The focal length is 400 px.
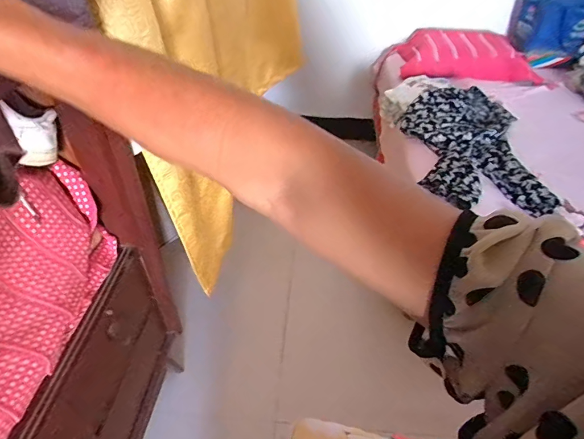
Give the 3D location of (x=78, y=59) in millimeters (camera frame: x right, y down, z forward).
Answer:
(-133, -99, 250)

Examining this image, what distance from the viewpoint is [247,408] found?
1215mm

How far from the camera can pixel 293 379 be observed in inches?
48.92

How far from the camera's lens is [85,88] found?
0.837ft

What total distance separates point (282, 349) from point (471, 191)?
722 millimetres

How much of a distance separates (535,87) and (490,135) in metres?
0.635

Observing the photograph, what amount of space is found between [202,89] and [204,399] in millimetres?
1148

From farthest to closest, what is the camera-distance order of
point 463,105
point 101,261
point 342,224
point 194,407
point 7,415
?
point 463,105
point 194,407
point 101,261
point 7,415
point 342,224

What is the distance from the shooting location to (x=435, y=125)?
1.279m

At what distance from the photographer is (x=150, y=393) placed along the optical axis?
103.3 cm

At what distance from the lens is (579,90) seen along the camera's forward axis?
1666mm

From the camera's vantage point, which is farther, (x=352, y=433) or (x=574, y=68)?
(x=574, y=68)

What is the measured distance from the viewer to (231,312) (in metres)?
1.249

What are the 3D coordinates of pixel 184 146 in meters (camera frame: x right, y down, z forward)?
(-0.068, -0.046, 0.255)

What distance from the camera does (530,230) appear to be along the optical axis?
204mm

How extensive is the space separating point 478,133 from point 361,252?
3.897ft

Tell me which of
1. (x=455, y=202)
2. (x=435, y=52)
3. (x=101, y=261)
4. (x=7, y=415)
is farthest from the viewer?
(x=435, y=52)

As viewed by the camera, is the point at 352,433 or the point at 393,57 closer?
the point at 352,433

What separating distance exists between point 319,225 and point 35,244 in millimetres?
588

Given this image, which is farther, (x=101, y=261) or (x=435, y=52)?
(x=435, y=52)

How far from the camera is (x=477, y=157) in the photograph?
1.186m

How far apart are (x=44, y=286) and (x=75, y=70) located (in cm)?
51.6

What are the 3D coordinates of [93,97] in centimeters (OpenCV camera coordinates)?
(-12.7, -7.8, 25.8)
